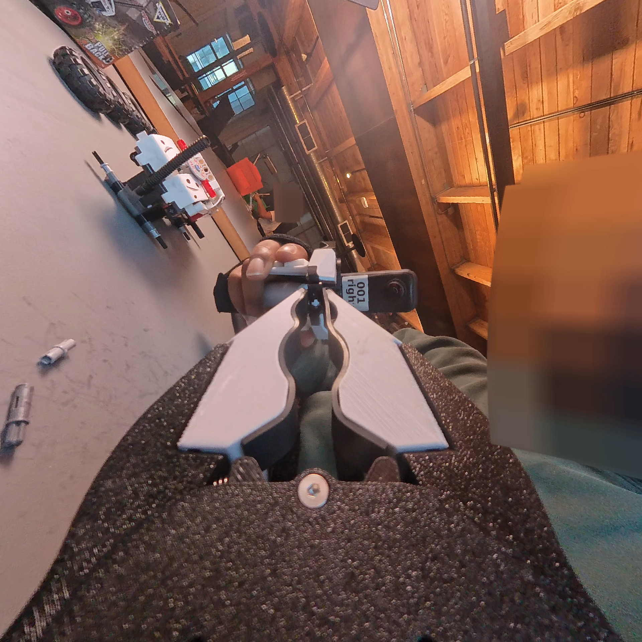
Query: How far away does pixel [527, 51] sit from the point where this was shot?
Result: Around 227.5 cm
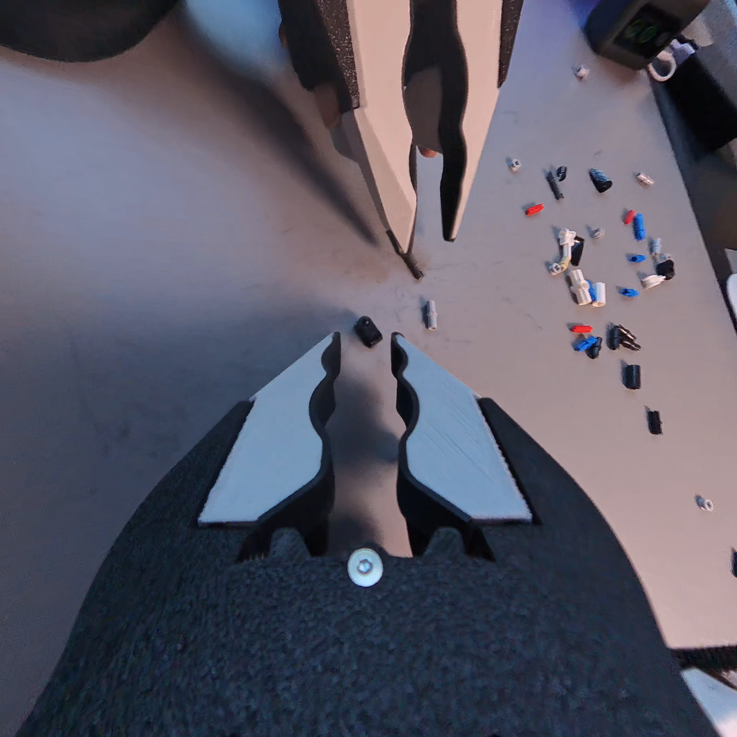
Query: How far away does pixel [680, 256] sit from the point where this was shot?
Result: Around 27.1 cm
